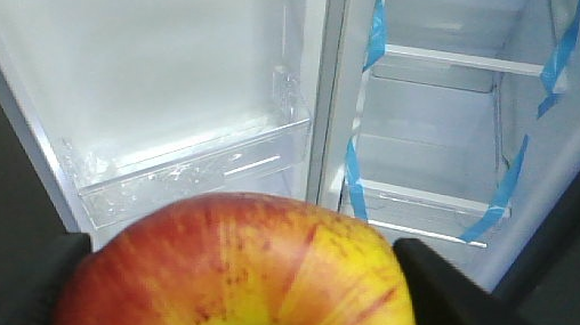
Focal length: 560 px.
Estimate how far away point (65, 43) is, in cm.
54.2
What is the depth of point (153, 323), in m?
0.089
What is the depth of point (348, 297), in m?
0.093
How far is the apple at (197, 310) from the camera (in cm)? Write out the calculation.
True size ≈ 6.1 cm
Edges: (55, 310), (411, 310)
Size in the image = 411 - 55 = 356 px
Distance from the camera = focal length × true size / size in the image = 560 × 6.1 / 356 = 9.6 cm
